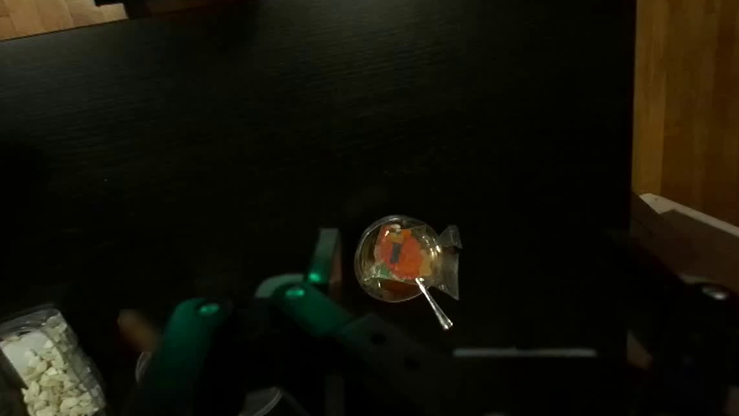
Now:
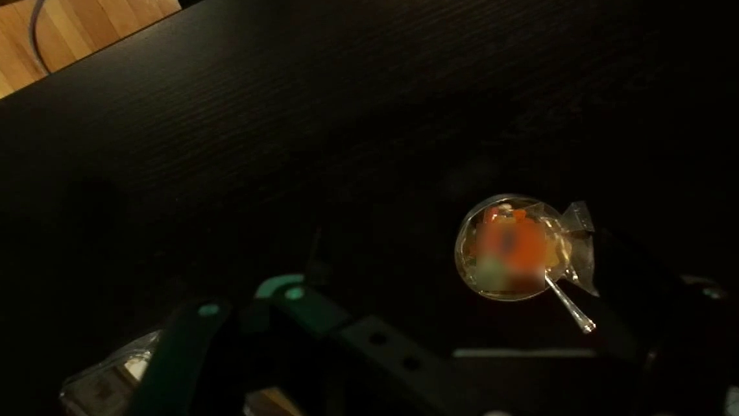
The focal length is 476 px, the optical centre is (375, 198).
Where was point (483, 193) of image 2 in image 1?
[379, 213]
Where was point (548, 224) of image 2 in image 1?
[427, 242]
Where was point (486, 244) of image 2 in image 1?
[380, 254]
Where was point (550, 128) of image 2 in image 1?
[436, 170]
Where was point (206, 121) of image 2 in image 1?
[154, 114]
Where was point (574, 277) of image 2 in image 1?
[442, 285]
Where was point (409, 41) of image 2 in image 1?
[343, 84]
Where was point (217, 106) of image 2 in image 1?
[167, 102]
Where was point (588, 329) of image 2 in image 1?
[446, 327]
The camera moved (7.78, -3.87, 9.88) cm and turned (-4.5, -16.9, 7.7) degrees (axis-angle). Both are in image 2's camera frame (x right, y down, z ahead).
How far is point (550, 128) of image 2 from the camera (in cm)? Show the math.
Match in image 1: (436, 170)
Lens distortion: small
Corrected for the turn = (436, 170) rotated by (4.5, 16.9, -7.7) degrees = (582, 109)
Disparity in x = 582 − 550 = 32 px
Pixels from centre = 582 − 375 = 207 px
Depth = (focal length × move right − pixels from centre × move ahead) / disparity = (476 × 7.78 − 207 × 9.88) / 32 = (3703.28 − 2045.16) / 32 = 1658.12 / 32 = 51.8 cm
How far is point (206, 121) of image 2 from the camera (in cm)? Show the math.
Match in image 1: (154, 114)
Lens distortion: small
Corrected for the turn = (154, 114) rotated by (4.5, 16.9, -7.7) degrees = (295, 103)
Disparity in x = 295 − 206 = 89 px
Pixels from centre = 295 − 375 = -80 px
Depth = (focal length × move right − pixels from centre × move ahead) / disparity = (476 × 7.78 − (-80) × 9.88) / 89 = (3703.28 − (-790.4)) / 89 = 4493.68 / 89 = 50.5 cm
